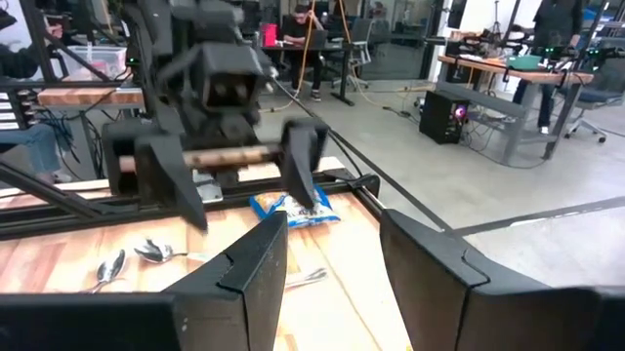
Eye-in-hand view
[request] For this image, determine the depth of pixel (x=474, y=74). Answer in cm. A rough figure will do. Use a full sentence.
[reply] The distance between the lens and pixel (x=474, y=74) is 339cm.
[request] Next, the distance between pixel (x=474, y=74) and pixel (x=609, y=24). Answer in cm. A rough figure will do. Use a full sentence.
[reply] Measured point to point, pixel (x=474, y=74) and pixel (x=609, y=24) are 117cm apart.
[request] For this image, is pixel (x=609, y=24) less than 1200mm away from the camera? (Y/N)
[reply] N
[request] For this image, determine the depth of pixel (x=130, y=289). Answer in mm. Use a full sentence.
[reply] From the lens, pixel (x=130, y=289) is about 439mm away.
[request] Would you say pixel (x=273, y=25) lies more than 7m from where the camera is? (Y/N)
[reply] N
